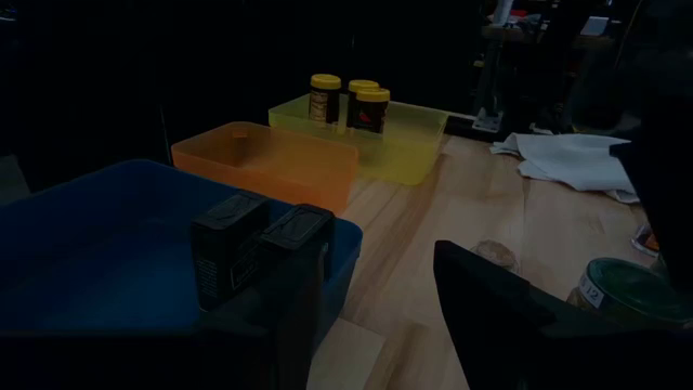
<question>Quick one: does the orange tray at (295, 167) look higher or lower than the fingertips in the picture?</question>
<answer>The orange tray at (295, 167) is higher in the picture.</answer>
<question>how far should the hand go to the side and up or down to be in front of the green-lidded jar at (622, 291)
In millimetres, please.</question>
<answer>Correction is 128 millimetres to the right and 49 millimetres down.</answer>
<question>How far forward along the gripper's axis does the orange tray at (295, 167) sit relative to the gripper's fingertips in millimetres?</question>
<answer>Approx. 371 millimetres.</answer>
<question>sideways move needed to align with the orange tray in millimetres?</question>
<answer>Should be 86 millimetres to the left.</answer>
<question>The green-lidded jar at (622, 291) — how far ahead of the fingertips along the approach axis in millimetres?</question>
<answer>Looks like 53 millimetres.</answer>
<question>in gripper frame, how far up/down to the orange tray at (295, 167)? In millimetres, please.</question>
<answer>For the arm to point straight at the orange tray at (295, 167), its up/down shift in the gripper frame is 69 millimetres down.</answer>
